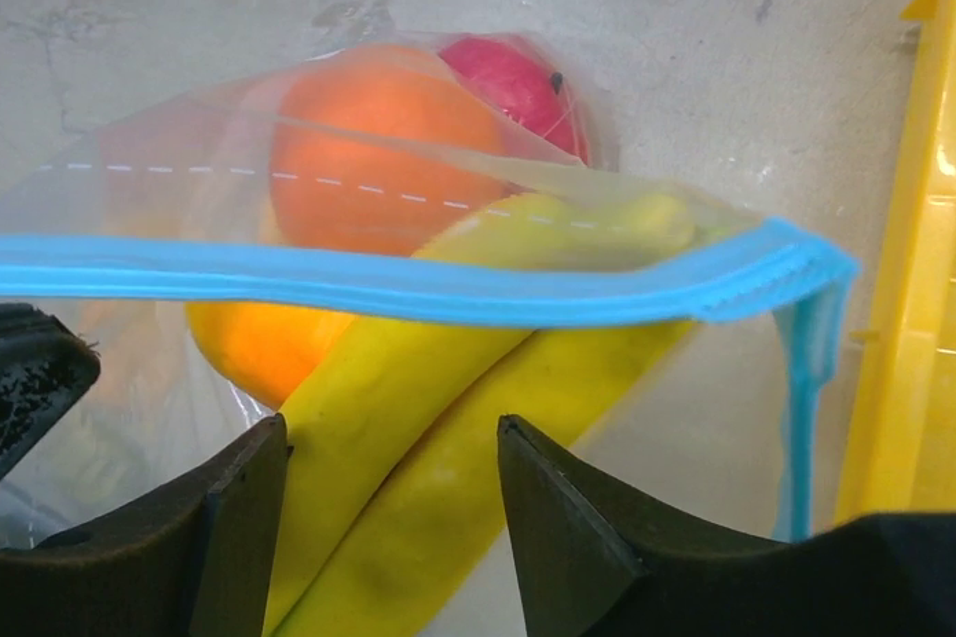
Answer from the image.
What's the approach distance from the fingertips to the red fruit at (500, 65)? Tell me briefly.
Around 13.5 centimeters to go.
The red fruit at (500, 65) sits on which side of the fingers, left or right? Tell me briefly.
Right, that's it.
In order to align with the yellow tray at (909, 443), should the arm translate left or right? Tell me briefly.
Right, no doubt.
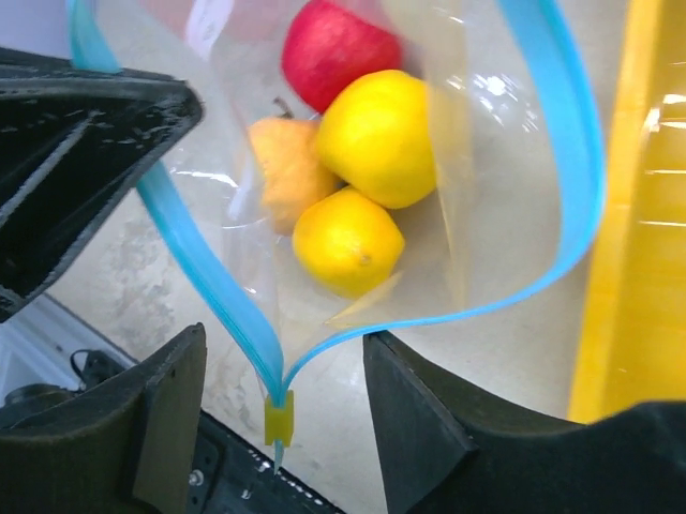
What's the approach distance from the fingertips to the yellow tray at (658, 331)? Tell me briefly.
Around 5.6 centimeters to go.
The yellow tray at (658, 331) sits on which side of the fingers, left or right? Tell me briefly.
Right, that's it.
In order to align with the red fruit at (340, 48), should the arm translate left or right? Tell me briefly.
Right, no doubt.
